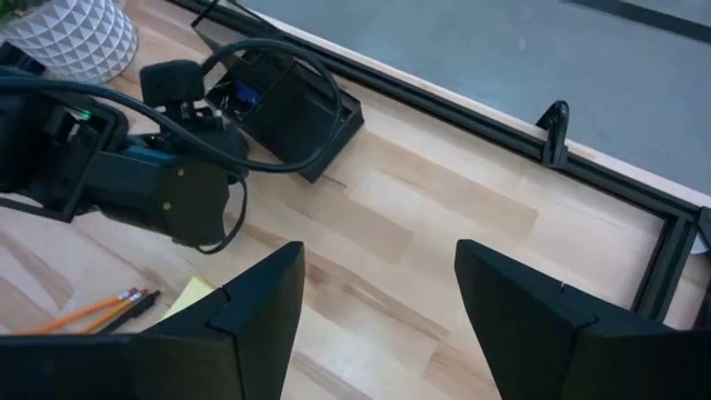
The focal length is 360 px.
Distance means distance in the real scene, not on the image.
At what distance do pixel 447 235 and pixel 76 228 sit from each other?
476 mm

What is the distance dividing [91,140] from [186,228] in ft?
0.266

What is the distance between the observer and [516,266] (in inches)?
3.39

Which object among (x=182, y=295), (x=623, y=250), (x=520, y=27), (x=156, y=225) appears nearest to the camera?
(x=156, y=225)

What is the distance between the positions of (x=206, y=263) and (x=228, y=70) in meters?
0.260

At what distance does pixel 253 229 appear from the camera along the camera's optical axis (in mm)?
440

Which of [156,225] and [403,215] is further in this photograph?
[403,215]

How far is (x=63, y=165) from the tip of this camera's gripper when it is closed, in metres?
0.231

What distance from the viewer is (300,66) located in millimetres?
468

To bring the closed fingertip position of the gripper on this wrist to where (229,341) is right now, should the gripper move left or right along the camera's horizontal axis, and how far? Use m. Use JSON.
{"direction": "left", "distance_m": 0.030}

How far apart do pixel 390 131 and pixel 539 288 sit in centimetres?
38.9

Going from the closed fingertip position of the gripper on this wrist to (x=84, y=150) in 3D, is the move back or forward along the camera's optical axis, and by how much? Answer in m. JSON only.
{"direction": "forward", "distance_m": 0.122}

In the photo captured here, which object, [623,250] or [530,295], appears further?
[623,250]

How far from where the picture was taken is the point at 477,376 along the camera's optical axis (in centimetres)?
36.5

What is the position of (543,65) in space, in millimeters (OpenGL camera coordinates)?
(693, 496, -1327)

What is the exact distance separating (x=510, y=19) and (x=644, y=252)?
51.38 inches

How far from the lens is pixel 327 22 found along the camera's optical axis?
1.511 m

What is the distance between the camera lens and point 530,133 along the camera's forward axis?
0.412 meters

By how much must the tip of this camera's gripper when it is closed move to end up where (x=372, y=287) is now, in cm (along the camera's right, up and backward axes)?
(0.8, -7.9, -29.4)

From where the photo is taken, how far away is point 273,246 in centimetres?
43.2

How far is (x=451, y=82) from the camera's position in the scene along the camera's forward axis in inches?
53.39

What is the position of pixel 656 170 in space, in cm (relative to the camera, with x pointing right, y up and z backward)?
(98.5, 9.5, -117.9)

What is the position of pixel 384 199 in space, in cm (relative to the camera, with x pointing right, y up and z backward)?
(3.4, 0.0, -42.8)

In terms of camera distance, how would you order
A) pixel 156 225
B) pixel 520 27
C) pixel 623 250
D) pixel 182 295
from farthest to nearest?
pixel 520 27, pixel 182 295, pixel 623 250, pixel 156 225

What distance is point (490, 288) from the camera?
86 millimetres

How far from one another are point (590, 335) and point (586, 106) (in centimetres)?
147.8
